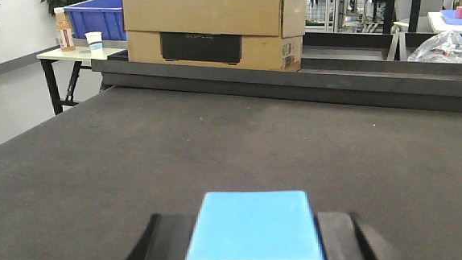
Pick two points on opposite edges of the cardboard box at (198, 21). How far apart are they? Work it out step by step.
Real size ≈ 50.4 cm
Opposite edges: (124, 19), (304, 26)
Apparent size = √((304 − 124)² + (26 − 19)²) = 180 px
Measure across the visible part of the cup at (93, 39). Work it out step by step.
Real size ≈ 8.7 cm
Opposite edges: (93, 31), (95, 52)
Apparent size = √((95 − 93)² + (52 − 31)²) = 21 px
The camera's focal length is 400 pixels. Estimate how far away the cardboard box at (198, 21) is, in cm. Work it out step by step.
Depth = focal length × real size ÷ apparent size = 400 × 50.4 ÷ 180 = 112.0 cm
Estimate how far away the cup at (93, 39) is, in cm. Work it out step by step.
Depth = focal length × real size ÷ apparent size = 400 × 8.7 ÷ 21 = 165.7 cm
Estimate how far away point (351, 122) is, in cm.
89.3
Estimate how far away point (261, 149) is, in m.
0.801
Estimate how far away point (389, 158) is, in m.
0.745
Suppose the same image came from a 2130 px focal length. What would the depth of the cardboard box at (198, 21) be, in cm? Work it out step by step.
Depth = focal length × real size ÷ apparent size = 2130 × 50.4 ÷ 180 = 596.4 cm
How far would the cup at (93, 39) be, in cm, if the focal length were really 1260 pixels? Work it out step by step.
Depth = focal length × real size ÷ apparent size = 1260 × 8.7 ÷ 21 = 522.0 cm
